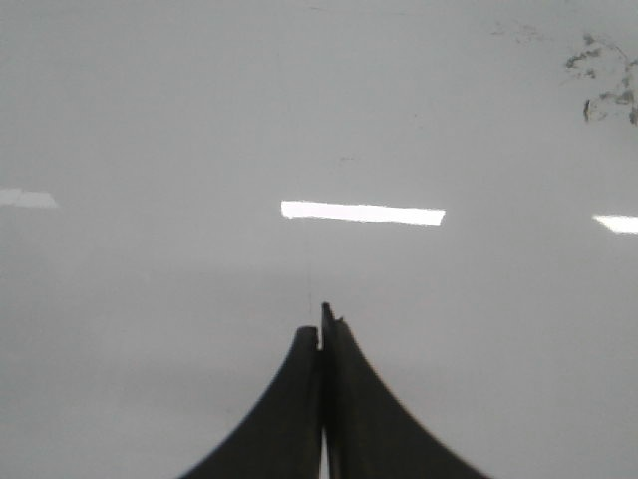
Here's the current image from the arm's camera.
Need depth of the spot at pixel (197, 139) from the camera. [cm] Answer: About 32.4 cm
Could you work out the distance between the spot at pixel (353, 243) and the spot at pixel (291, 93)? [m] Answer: About 0.107 m
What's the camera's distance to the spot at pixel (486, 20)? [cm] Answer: About 32.5 cm
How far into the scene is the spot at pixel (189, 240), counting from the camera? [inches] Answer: About 12.8 in
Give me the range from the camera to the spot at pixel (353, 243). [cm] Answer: About 32.4 cm
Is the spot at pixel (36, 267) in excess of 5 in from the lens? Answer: Yes
